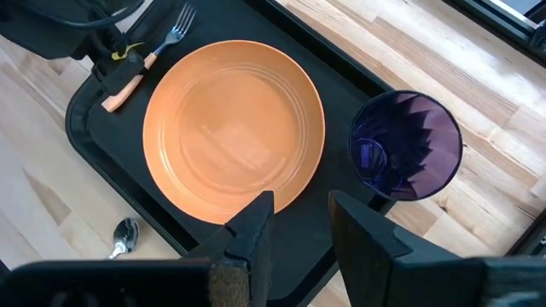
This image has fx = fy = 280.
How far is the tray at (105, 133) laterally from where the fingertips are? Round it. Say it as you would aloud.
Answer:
left twenty-eight centimetres
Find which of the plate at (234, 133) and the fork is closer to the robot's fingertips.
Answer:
the plate
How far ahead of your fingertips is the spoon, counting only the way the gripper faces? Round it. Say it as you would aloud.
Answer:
twenty-three centimetres
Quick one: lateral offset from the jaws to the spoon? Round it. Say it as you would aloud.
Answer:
left twenty-three centimetres
